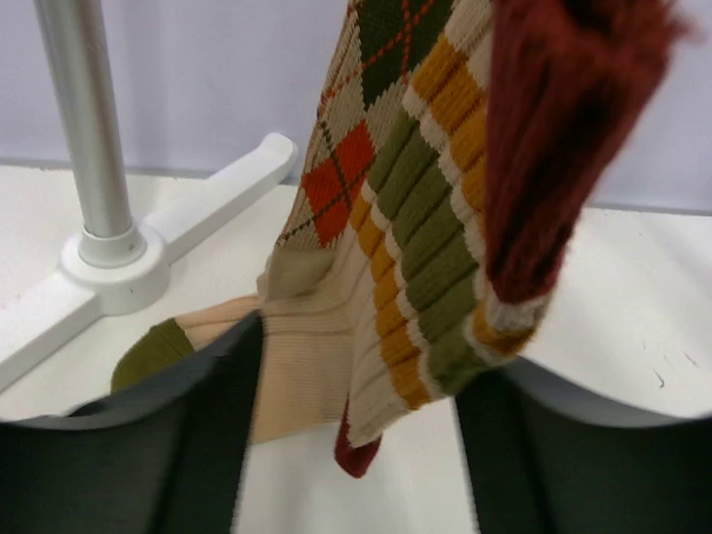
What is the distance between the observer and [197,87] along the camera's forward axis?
363mm

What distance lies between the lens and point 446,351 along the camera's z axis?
0.094 metres

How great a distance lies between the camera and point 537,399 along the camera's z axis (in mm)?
80

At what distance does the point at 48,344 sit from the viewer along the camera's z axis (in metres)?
0.240

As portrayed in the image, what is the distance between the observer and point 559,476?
0.218 feet

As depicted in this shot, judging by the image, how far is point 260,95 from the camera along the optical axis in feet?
1.227

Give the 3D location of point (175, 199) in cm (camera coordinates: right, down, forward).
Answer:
(-13.9, -5.2, 35.8)

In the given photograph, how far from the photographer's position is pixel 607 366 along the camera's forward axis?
0.307 metres

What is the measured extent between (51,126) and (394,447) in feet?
1.170

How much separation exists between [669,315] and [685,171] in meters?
0.219

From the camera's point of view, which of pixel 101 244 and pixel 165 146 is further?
pixel 165 146

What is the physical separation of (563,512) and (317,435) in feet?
0.607

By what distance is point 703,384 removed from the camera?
310 millimetres

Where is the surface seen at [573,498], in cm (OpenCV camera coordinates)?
(3.1, 3.2, 6.3)

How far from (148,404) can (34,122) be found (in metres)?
0.385

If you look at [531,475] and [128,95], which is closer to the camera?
[531,475]

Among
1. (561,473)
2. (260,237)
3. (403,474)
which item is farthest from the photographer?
(260,237)

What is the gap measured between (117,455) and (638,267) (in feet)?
1.440

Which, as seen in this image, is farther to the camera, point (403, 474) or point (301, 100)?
point (301, 100)

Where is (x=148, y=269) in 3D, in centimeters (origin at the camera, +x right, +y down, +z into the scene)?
(-12.0, 0.2, 26.8)

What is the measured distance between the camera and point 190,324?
0.803 feet

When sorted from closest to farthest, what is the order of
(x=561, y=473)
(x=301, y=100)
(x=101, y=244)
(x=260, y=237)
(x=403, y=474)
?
(x=561, y=473) → (x=403, y=474) → (x=101, y=244) → (x=260, y=237) → (x=301, y=100)

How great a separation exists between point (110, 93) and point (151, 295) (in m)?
0.118
